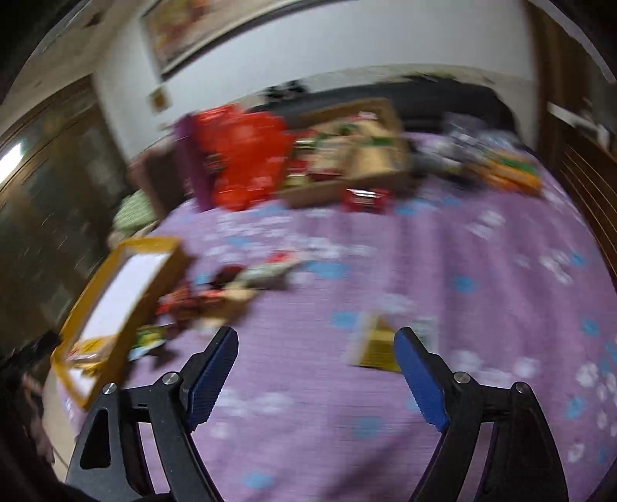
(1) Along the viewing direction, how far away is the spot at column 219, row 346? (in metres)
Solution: About 0.090 m from the camera.
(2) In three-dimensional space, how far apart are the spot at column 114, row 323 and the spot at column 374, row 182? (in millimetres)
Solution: Approximately 466 mm.
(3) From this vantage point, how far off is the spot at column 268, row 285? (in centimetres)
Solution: Looks like 26.4 cm.
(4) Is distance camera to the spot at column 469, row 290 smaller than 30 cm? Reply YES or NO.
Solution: YES
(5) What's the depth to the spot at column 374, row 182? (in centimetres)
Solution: Estimated at 30.1 cm.
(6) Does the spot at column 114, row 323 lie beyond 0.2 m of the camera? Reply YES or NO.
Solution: YES
